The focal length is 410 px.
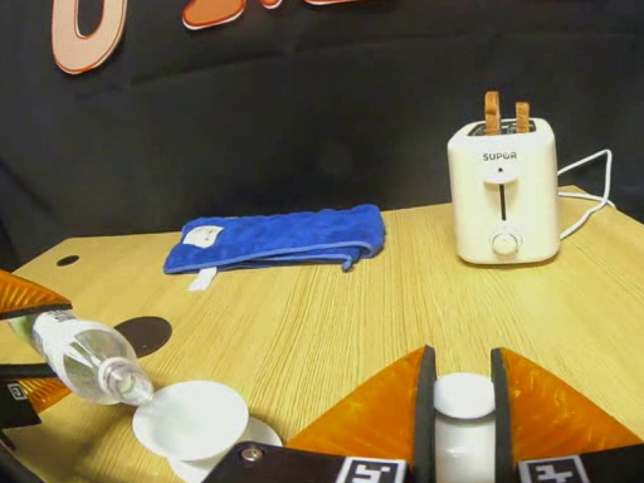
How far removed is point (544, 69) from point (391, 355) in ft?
1.80

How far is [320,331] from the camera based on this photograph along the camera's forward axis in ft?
1.29

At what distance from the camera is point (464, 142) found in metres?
0.41

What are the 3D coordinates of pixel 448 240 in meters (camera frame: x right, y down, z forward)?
(0.174, 0.001, 0.541)

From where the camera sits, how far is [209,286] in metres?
0.54

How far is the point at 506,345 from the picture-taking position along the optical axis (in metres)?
0.30

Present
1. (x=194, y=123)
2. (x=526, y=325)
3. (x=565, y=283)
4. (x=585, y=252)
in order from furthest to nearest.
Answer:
(x=194, y=123) → (x=585, y=252) → (x=565, y=283) → (x=526, y=325)

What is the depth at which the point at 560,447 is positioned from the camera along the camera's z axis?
0.08m

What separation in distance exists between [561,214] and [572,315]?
287 mm

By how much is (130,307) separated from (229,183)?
1.107 feet

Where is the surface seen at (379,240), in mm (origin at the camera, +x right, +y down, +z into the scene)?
(81, -1, 568)

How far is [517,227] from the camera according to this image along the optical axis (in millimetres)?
401

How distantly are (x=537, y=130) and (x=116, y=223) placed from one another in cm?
85.7

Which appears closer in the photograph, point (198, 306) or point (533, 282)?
point (533, 282)

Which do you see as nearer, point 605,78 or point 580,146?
point 605,78

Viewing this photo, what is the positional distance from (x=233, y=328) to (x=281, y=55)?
0.48 meters

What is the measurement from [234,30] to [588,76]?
61.5cm

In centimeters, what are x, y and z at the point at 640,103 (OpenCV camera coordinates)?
(54.2, -26.2, 49.5)

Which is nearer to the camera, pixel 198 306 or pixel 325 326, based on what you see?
pixel 325 326

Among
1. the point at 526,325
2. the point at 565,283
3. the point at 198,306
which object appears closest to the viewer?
the point at 526,325

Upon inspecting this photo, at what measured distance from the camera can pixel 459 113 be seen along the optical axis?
0.59 metres

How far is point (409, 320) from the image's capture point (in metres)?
0.38

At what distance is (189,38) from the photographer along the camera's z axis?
0.61 m
